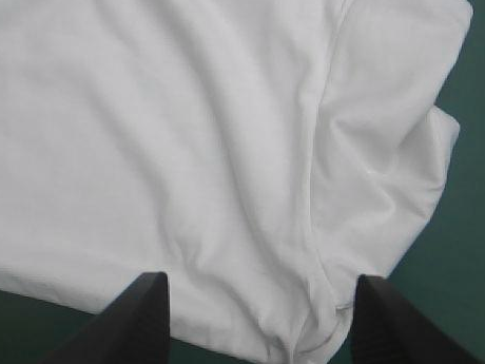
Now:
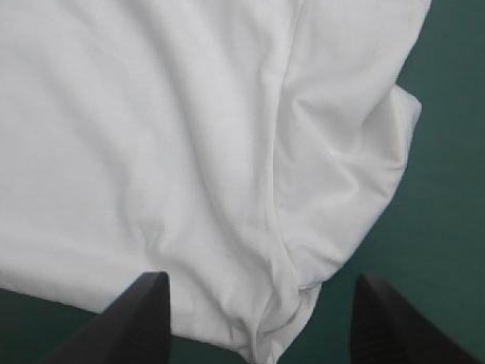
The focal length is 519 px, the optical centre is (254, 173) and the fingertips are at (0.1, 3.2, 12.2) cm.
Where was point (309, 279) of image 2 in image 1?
[346, 298]
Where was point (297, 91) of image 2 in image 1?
[335, 111]
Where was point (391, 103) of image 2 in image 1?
[429, 124]
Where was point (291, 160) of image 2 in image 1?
[328, 180]
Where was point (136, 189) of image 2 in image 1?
[175, 206]
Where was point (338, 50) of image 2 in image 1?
[376, 71]
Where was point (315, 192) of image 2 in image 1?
[352, 212]
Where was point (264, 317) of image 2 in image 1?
[301, 336]
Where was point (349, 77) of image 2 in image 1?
[387, 98]
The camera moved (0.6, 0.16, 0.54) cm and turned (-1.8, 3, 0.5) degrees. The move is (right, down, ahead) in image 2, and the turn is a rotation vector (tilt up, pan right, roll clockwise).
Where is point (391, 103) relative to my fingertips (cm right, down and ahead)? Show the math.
Same point in image 1: (429, 124)
Lens distortion: small
Corrected for the turn = (429, 124) rotated by (1.8, -3, -0.5) degrees = (399, 107)
Parallax in x = 399 - 391 = 8 px, too small to triangulate
Depth ≈ 29.5 cm
Right of the camera = (x - centre x) · depth / focal length = (391 - 254) · 29.5 / 519 = 7.8 cm
Down from the camera = (y - centre y) · depth / focal length = (103 - 173) · 29.5 / 519 = -4.0 cm
Offset = (right, down, depth) - fingertips = (7.8, -4.0, 29.5) - (0.1, 3.2, 12.2) = (7.7, -7.2, 17.3) cm
Would the fingertips close on that exact spot? no
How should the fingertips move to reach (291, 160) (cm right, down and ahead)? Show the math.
Same point in image 1: (328, 180)
Lens distortion: small
Corrected for the turn = (328, 180) rotated by (1.8, -3, -0.5) degrees = (300, 163)
Parallax in x = 300 - 291 = 9 px, too small to triangulate
Depth ≈ 30.6 cm
Right of the camera = (x - centre x) · depth / focal length = (291 - 254) · 30.6 / 519 = 2.2 cm
Down from the camera = (y - centre y) · depth / focal length = (160 - 173) · 30.6 / 519 = -0.8 cm
Offset = (right, down, depth) - fingertips = (2.2, -0.8, 30.6) - (0.1, 3.2, 12.2) = (2.1, -4.0, 18.4) cm
Would the fingertips close on that exact spot? no
